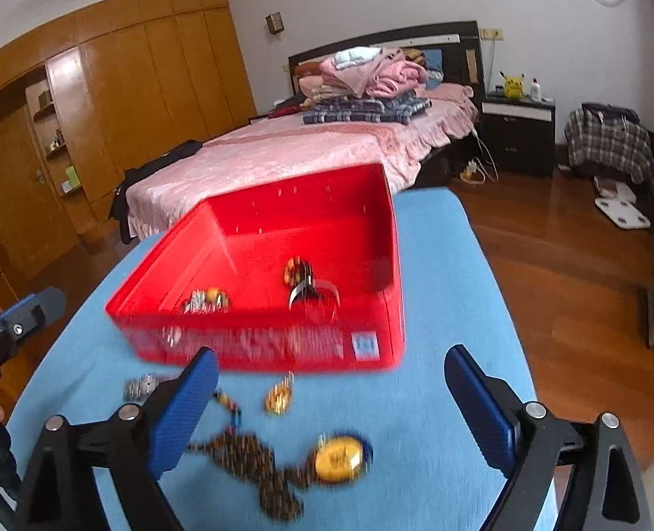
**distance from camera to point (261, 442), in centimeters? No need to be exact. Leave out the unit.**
15

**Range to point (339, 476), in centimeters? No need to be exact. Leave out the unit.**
13

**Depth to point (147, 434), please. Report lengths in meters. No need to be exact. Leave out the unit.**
0.06

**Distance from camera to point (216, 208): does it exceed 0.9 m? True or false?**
False.

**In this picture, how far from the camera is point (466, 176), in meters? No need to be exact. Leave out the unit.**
1.61

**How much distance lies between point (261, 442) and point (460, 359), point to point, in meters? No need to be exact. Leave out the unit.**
0.13

